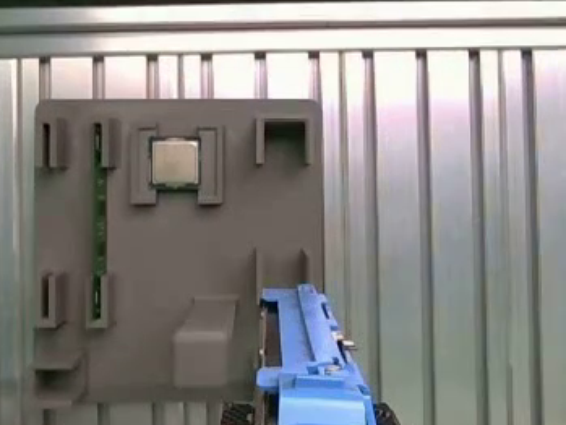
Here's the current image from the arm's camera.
depth of pixel column 93, row 281	0.438m
camera depth of pixel column 55, row 279	0.443m
pixel column 34, row 137 z distance from camera	0.435m
pixel column 510, row 96 camera range	0.471m
